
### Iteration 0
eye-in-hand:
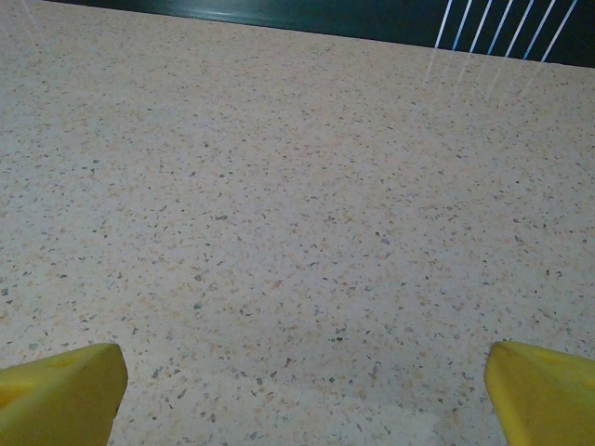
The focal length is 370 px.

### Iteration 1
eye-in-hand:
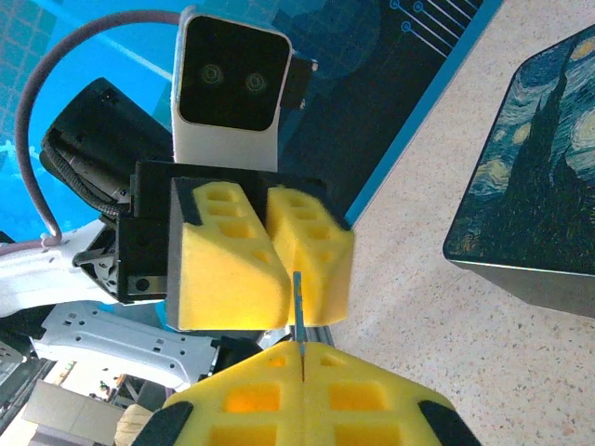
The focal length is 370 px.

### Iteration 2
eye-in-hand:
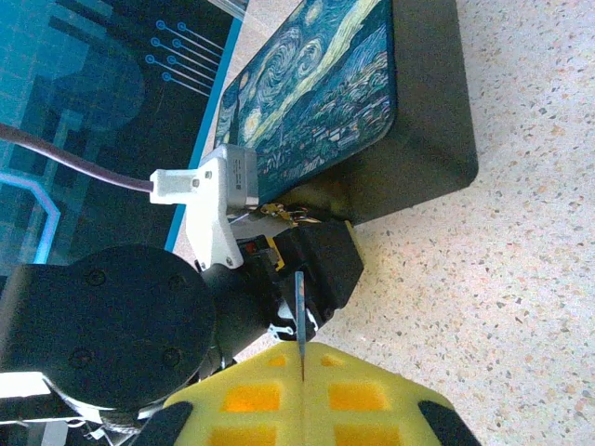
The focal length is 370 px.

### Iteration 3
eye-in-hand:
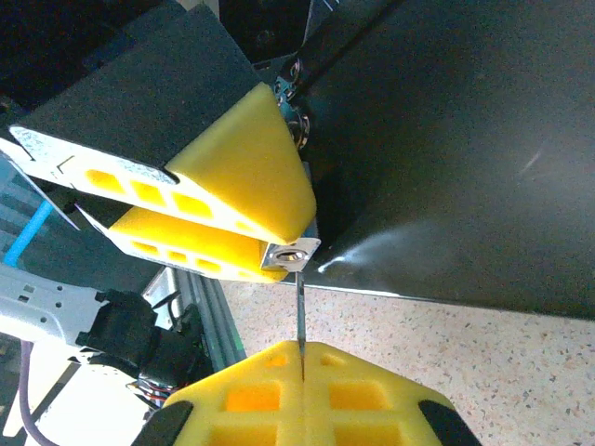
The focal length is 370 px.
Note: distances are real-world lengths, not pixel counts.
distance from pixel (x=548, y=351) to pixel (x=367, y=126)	7.9 inches.
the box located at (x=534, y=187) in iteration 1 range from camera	8.6 inches.
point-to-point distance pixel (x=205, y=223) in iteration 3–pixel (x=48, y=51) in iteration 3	2.3 inches.
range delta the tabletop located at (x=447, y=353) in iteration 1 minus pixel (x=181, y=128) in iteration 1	6.8 inches.
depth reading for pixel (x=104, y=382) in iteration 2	4.6 inches.
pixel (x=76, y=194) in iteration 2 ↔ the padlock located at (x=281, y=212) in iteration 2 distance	23.5 inches.
